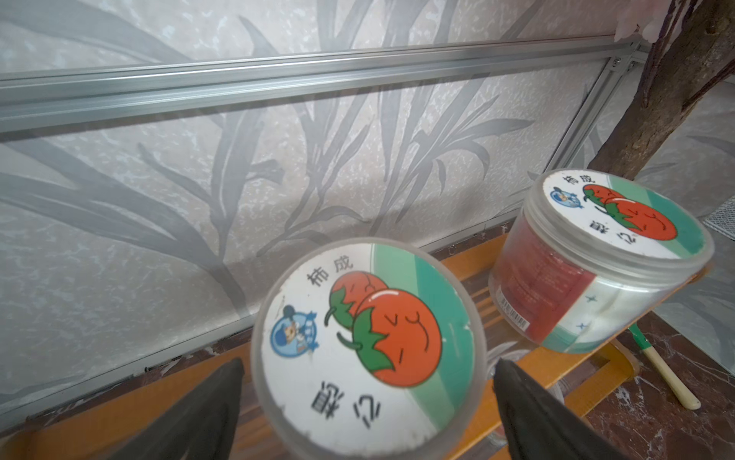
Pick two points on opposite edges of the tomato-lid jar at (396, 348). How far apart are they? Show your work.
Real size ≈ 7.8 cm
Edge pixels: (251, 348), (485, 348)
Apparent size = 485 − 251 = 234 px
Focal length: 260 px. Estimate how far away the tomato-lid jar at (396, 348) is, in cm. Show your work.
Distance = focal length × real size / apparent size = 260 × 7.8 / 234 = 8.7 cm
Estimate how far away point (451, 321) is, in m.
0.09
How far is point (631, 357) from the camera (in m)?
0.30
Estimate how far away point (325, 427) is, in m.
0.07
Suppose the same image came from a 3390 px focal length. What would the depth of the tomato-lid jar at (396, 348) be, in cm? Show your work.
Distance = focal length × real size / apparent size = 3390 × 7.8 / 234 = 113.0 cm
